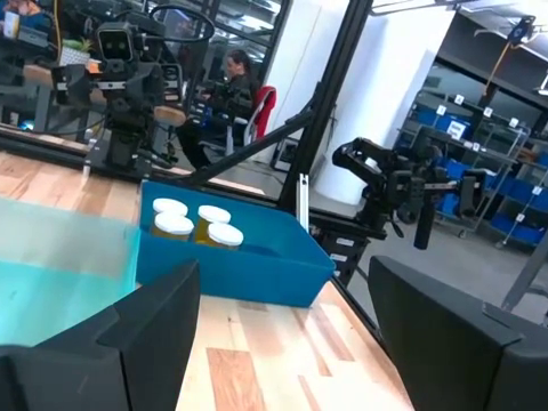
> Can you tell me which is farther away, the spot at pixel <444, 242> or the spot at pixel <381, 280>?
The spot at pixel <444, 242>
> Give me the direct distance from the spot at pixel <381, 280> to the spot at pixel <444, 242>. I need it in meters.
3.78 metres
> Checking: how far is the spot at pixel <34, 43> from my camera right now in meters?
2.90 metres
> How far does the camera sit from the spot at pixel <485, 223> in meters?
4.29 metres
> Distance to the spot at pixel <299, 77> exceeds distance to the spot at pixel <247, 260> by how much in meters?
2.99 metres
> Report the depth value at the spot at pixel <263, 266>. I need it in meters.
0.45 metres
